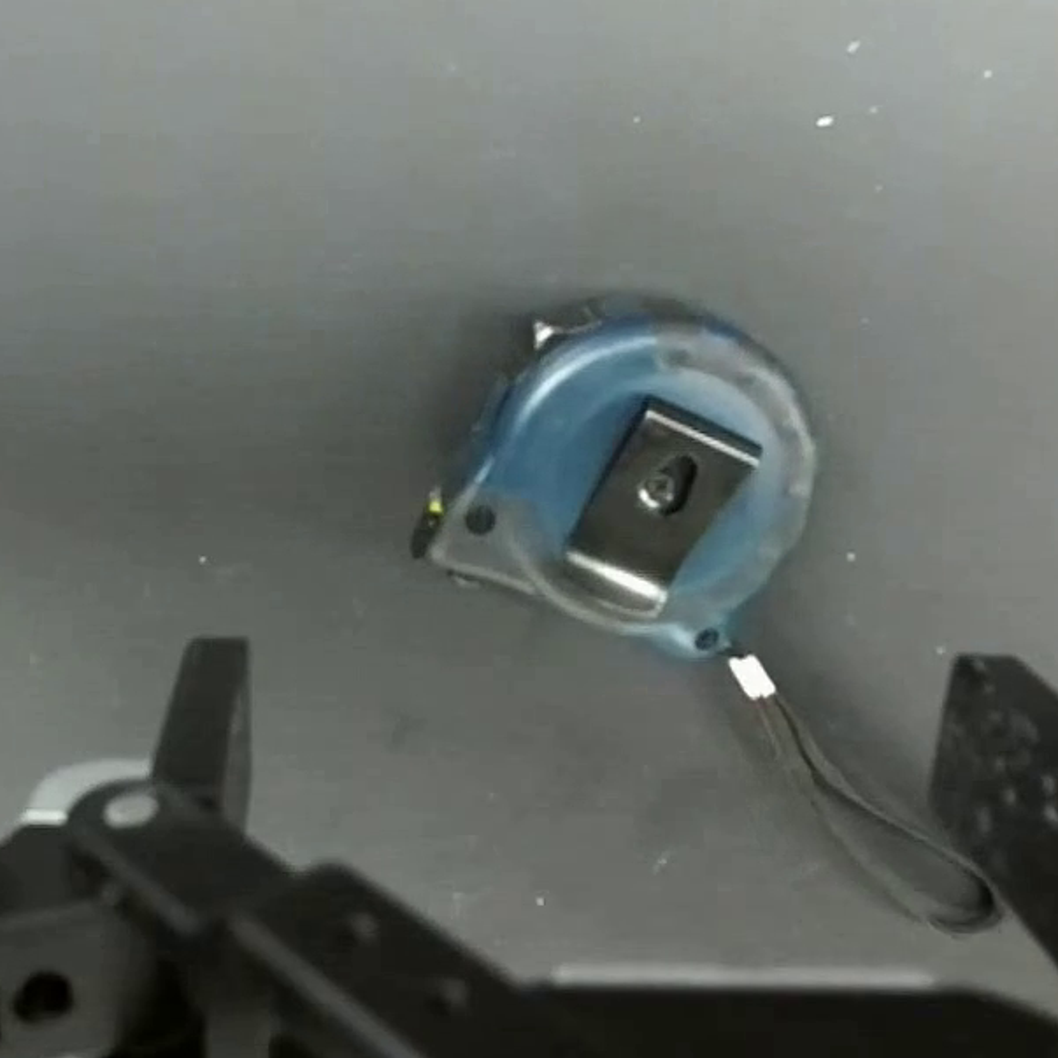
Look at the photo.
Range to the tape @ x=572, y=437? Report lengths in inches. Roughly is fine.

9 in

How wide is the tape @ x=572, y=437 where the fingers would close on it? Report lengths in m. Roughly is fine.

0.06 m

